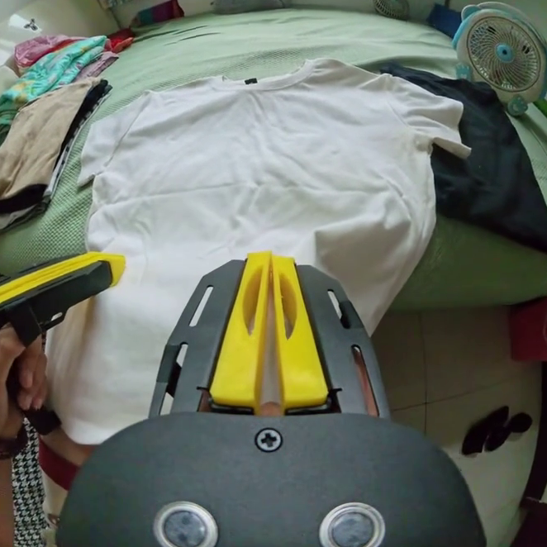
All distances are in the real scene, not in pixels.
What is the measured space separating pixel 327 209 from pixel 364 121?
17.8 centimetres

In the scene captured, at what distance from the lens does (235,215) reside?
0.24 meters

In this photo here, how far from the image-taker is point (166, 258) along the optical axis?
232 mm

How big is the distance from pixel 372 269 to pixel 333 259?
4.6 cm

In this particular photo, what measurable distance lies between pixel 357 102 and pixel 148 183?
34.0cm

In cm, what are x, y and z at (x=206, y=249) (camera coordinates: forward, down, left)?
(23.0, -2.5, 6.9)

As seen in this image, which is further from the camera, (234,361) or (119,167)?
(119,167)

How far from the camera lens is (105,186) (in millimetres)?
280

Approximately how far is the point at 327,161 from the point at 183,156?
195 millimetres

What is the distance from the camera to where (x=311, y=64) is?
30.4 cm

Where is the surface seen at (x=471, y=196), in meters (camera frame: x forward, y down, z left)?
(0.197, -0.087, -0.228)

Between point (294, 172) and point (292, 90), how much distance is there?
18.9cm

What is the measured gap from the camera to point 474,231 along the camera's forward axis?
20.9cm

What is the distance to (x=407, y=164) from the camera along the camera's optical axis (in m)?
0.24

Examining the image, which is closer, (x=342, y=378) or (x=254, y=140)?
(x=342, y=378)

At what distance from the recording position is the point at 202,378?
0.06m

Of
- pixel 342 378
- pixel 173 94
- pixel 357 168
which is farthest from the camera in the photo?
pixel 173 94

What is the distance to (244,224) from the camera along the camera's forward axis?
23.4cm

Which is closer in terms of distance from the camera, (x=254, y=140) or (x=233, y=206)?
(x=233, y=206)

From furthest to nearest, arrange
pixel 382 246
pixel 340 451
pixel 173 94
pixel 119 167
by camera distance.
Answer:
pixel 173 94
pixel 119 167
pixel 382 246
pixel 340 451

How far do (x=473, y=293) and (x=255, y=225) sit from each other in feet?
0.96

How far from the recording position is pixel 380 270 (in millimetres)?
224

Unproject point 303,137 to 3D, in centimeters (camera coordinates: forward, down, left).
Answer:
(27.6, -18.2, -4.0)
